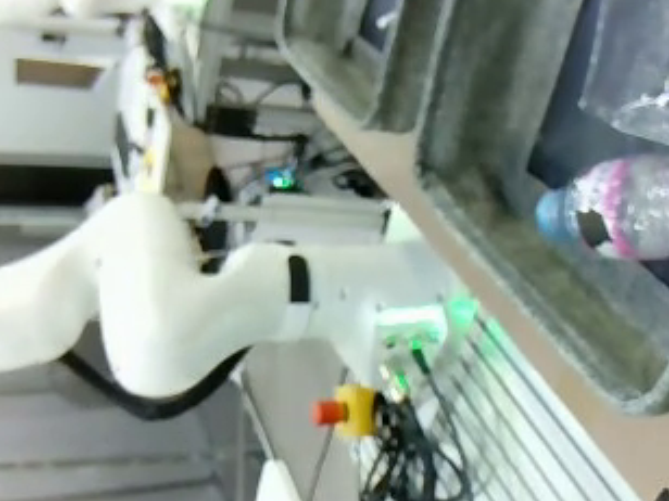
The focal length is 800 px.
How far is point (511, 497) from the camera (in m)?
0.833
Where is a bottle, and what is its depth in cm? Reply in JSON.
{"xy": [646, 204], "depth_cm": 39.8}
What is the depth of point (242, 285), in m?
0.827
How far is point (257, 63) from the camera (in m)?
2.318
